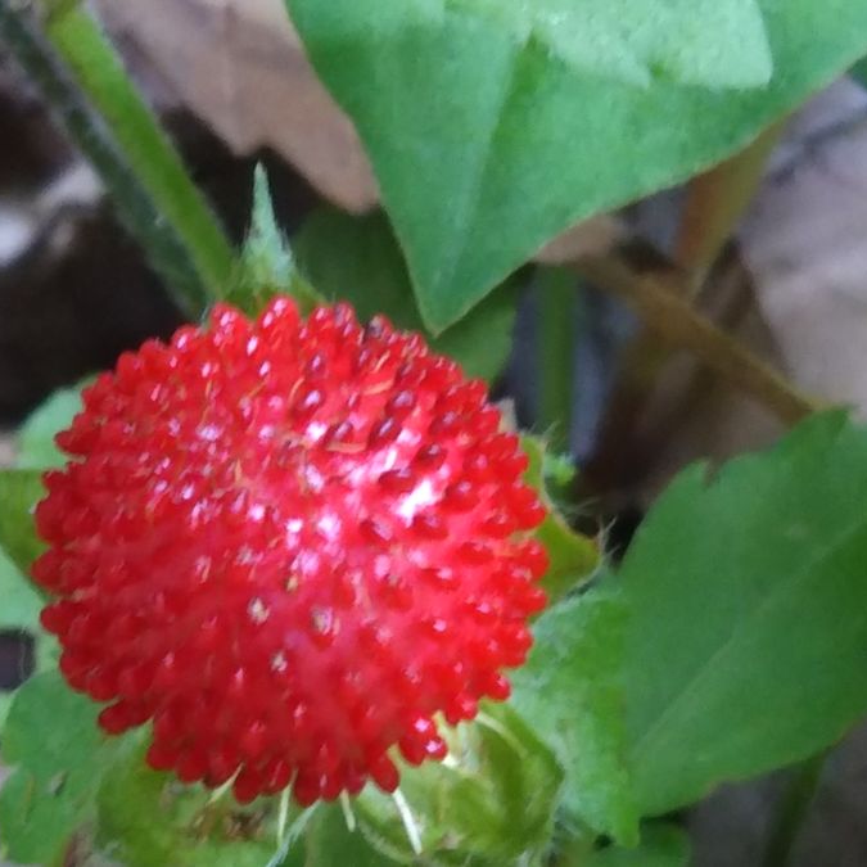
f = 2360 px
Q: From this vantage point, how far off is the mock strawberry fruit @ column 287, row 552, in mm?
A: From the viewpoint of this photo, the mock strawberry fruit @ column 287, row 552 is 55 millimeters away.
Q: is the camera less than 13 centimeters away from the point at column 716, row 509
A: yes
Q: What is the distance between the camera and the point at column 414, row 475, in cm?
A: The estimated depth of the point at column 414, row 475 from the camera is 5.6 centimeters.
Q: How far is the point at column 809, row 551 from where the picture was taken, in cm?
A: The range from the camera to the point at column 809, row 551 is 6.6 centimeters.
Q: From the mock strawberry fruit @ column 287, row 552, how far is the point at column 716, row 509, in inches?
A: The segment joining the mock strawberry fruit @ column 287, row 552 and the point at column 716, row 509 has a length of 0.7 inches.
